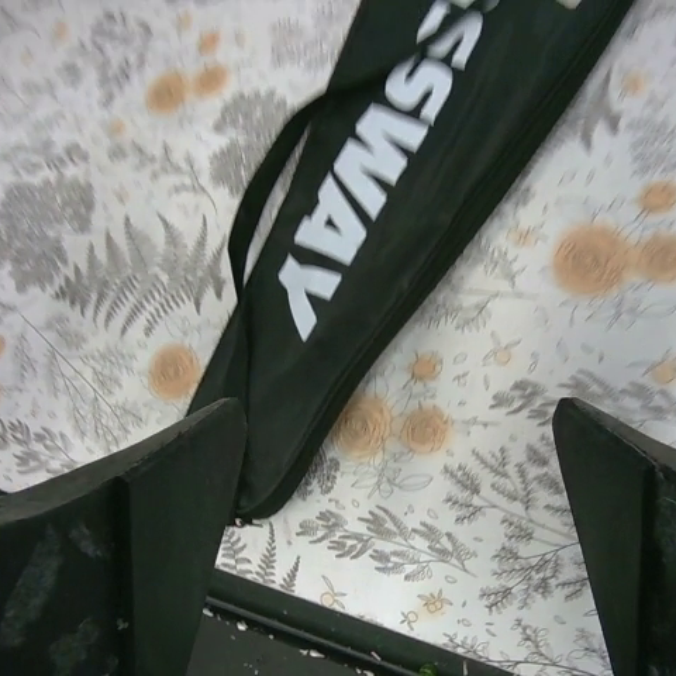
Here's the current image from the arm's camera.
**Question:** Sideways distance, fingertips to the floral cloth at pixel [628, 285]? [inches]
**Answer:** Right: 5 inches

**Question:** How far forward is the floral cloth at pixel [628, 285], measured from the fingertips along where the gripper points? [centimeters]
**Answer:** ~15 centimeters

